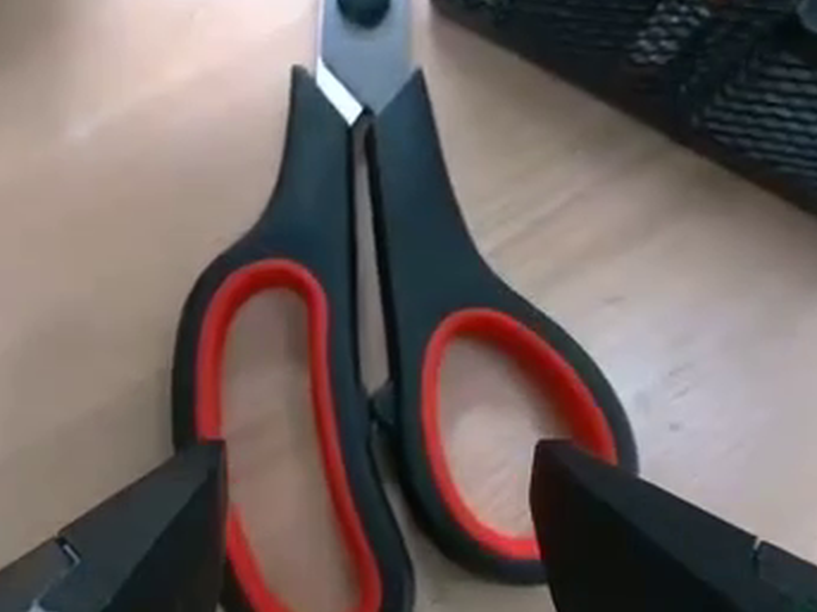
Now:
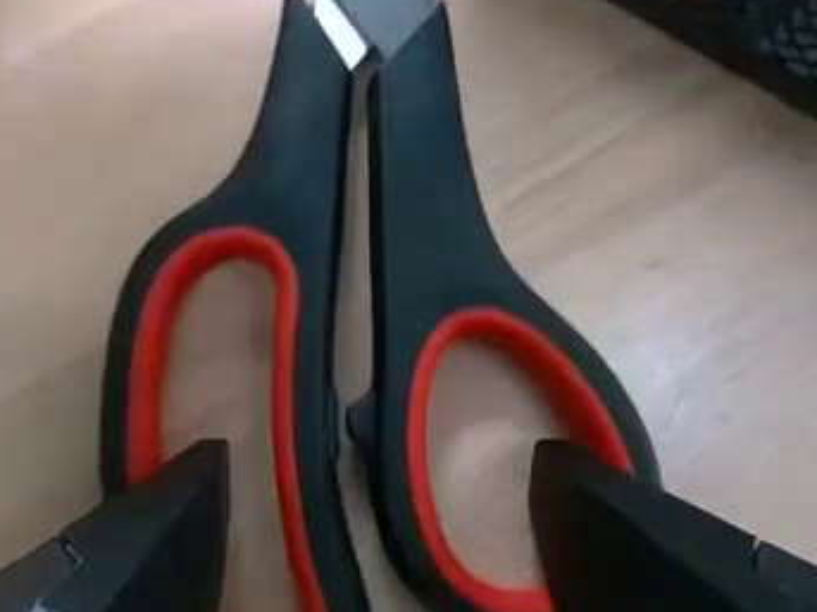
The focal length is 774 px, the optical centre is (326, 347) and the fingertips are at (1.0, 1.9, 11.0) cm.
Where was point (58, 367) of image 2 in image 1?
[129, 385]
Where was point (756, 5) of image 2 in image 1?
[686, 90]
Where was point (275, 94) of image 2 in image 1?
[291, 153]
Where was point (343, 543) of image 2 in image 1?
[386, 510]
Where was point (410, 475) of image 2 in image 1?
[430, 455]
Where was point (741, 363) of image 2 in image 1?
[687, 381]
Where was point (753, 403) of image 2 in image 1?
[702, 413]
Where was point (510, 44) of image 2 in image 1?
[491, 118]
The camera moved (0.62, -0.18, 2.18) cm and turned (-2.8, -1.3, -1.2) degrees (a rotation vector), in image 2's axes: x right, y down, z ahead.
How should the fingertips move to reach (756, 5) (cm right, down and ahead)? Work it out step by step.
Same point in image 1: (686, 90)
Lens distortion: small
Without the rotation = (686, 90) rotated by (2.8, 1.3, 1.2) degrees = (720, 52)
Disparity in y = 52 − 5 = 47 px
Pixels from centre = 52 − 347 = -295 px
Depth = (focal length × move down − pixels from centre × move ahead) / disparity = (774 × (-0.18) − (-295) × 2.18) / 47 = (-139.32 − (-643.1)) / 47 = 503.78 / 47 = 10.7 cm
Right of the camera = (x − centre x) × depth / focal length = (756 − 326) × 10.7 / 774 = 5.9 cm
Down from the camera = (y − centre y) × depth / focal length = (5 − 347) × 10.7 / 774 = -4.7 cm
Offset = (right, down, depth) − fingertips = (5.9, -4.7, 10.7) − (1.0, 1.9, 11.0) = (4.9, -6.6, -0.3) cm
Is that point where the fingertips would close? no
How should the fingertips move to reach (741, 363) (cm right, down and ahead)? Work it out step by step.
Same point in image 1: (687, 381)
Lens distortion: small
Without the rotation = (687, 381) rotated by (2.8, 1.3, 1.2) degrees = (708, 351)
Disparity in x = 708 − 741 = -33 px
Pixels from centre = 708 − 326 = 382 px
Depth = (focal length × move right − pixels from centre × move ahead) / disparity = (774 × 0.62 − 382 × 2.18) / (-33) = (479.88 − 832.76) / (-33) = -352.88 / (-33) = 10.7 cm
Right of the camera = (x − centre x) × depth / focal length = (741 − 326) × 10.7 / 774 = 5.7 cm
Down from the camera = (y − centre y) × depth / focal length = (363 − 347) × 10.7 / 774 = 0.2 cm
Offset = (right, down, depth) − fingertips = (5.7, 0.2, 10.7) − (1.0, 1.9, 11.0) = (4.7, -1.7, -0.3) cm
Is that point where the fingertips would close? maybe
